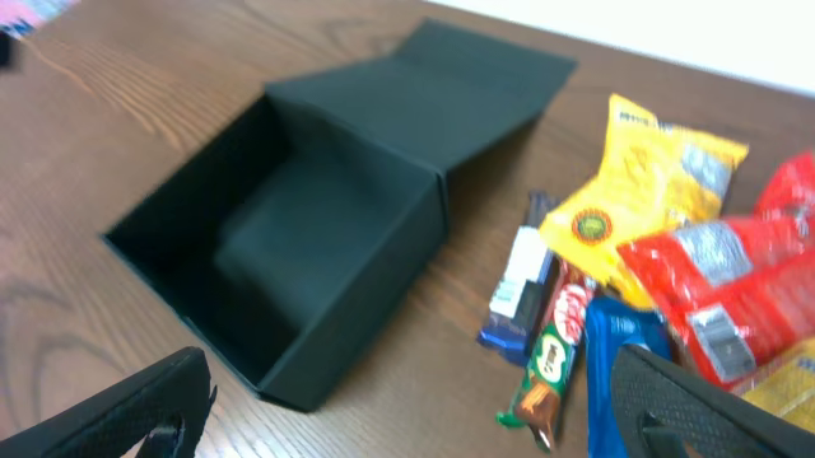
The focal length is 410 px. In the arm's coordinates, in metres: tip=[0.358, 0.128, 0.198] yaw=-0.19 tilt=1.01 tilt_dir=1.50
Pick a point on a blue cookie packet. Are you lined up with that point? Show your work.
Blue cookie packet: pixel (620, 326)
Going straight down, the gripper lands at: (462, 452)
Error right in the image: about 0.104 m
Error up in the image: about 0.066 m
Image right, in the arm's axes = (cos(yaw), sin(yaw)) = (cos(-0.19), sin(-0.19)) = (0.982, -0.189)
Image up, in the arm's axes = (-sin(yaw), cos(yaw)) = (0.189, 0.982)
Move = error right * image right + error up * image up = 0.104 * (0.982, -0.189) + 0.066 * (0.189, 0.982) = (0.115, 0.045) m
Goal = tip + move = (0.358, 0.128) + (0.115, 0.045) = (0.473, 0.173) m
Distance to move = sqrt(0.115^2 + 0.045^2) = 0.123 m
Lined up (within 0.02 m)? 0.123 >= 0.02, so no
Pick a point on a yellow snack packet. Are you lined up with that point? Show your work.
Yellow snack packet: pixel (655, 190)
Going straight down, the gripper lands at: (462, 452)
Error right in the image: about 0.153 m
Error up in the image: about 0.163 m
Image right, in the arm's axes = (cos(yaw), sin(yaw)) = (cos(-0.19), sin(-0.19)) = (0.982, -0.189)
Image up, in the arm's axes = (-sin(yaw), cos(yaw)) = (0.189, 0.982)
Move = error right * image right + error up * image up = 0.153 * (0.982, -0.189) + 0.163 * (0.189, 0.982) = (0.181, 0.131) m
Goal = tip + move = (0.358, 0.128) + (0.181, 0.131) = (0.539, 0.259) m
Distance to move = sqrt(0.181^2 + 0.131^2) = 0.223 m
Lined up (within 0.02 m)? 0.223 >= 0.02, so no
